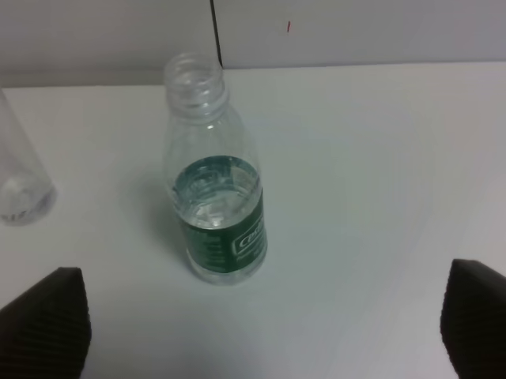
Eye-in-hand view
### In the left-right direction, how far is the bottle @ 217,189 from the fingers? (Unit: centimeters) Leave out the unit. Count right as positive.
-2.4

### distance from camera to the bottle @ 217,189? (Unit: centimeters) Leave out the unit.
27.6

